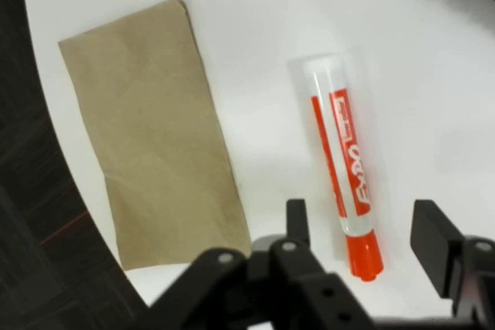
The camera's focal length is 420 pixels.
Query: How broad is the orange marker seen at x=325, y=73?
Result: approximately 0.016 metres
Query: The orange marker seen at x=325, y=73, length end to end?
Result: approximately 0.117 metres
